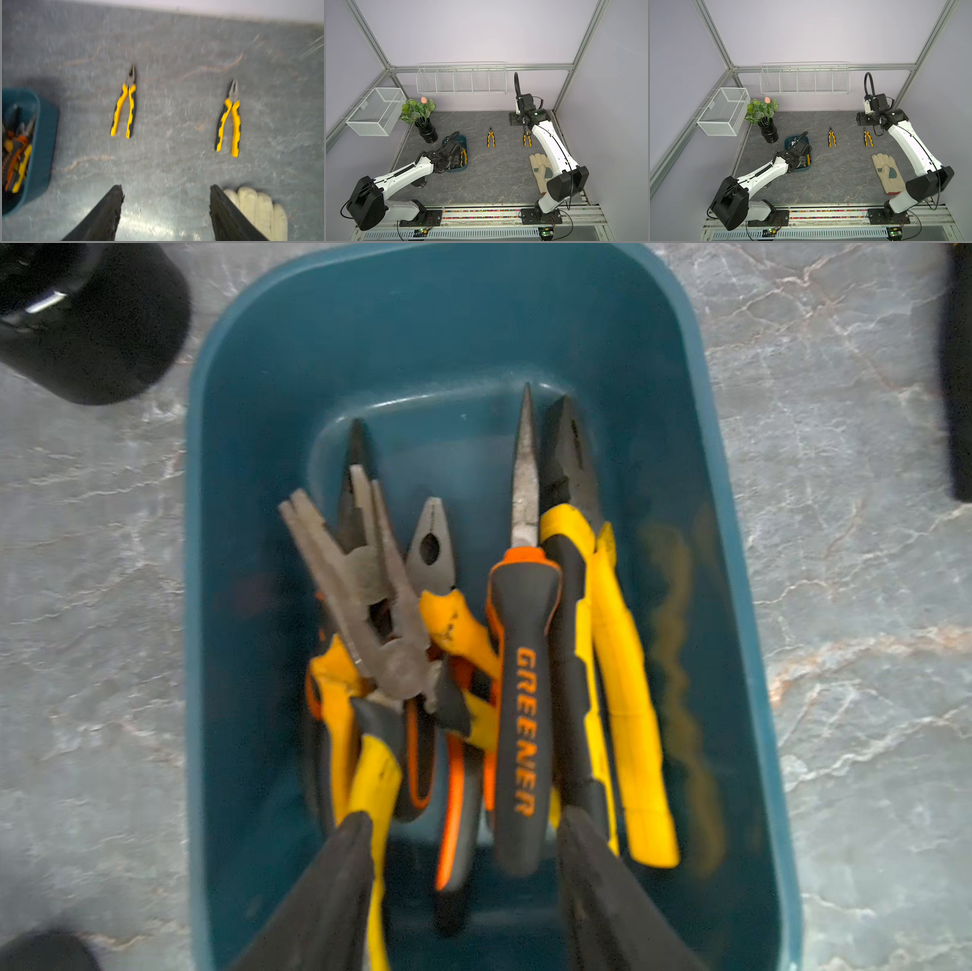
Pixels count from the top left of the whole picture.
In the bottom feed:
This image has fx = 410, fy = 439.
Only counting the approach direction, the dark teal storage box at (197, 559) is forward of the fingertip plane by 2 in.
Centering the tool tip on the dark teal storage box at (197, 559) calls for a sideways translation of 3 in left.
